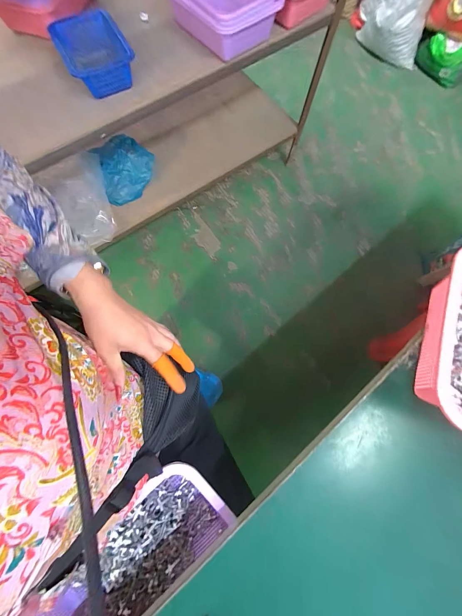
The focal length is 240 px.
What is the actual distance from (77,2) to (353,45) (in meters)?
1.666

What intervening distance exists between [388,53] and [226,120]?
1.290 metres

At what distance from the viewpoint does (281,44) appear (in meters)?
0.722

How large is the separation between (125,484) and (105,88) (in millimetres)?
864

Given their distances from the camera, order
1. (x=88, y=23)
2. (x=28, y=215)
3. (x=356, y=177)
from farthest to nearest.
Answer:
(x=356, y=177)
(x=88, y=23)
(x=28, y=215)

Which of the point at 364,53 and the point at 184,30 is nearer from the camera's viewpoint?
the point at 184,30

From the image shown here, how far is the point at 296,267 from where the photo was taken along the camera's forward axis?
116.3cm

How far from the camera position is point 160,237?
120.2 cm

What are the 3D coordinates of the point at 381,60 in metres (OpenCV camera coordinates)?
(0.939, -1.546, 1.497)

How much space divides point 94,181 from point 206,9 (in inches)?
25.36

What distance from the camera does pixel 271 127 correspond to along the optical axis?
1073 millimetres

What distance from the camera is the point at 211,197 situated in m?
1.266

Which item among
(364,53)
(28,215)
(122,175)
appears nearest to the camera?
(28,215)

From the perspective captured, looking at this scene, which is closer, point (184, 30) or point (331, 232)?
point (184, 30)

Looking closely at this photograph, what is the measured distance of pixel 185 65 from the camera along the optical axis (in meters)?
0.652

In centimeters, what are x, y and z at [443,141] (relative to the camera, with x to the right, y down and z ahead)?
(122.2, -95.8, 137.8)

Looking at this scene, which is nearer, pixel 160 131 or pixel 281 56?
pixel 160 131

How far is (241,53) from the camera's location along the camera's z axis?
669 millimetres

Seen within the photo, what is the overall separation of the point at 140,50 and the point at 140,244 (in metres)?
0.672

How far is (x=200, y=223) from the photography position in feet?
4.044

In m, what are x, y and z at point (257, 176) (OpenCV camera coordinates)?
(0.145, -0.711, 1.296)

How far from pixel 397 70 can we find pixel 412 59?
0.290 feet

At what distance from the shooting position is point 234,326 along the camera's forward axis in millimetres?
1065
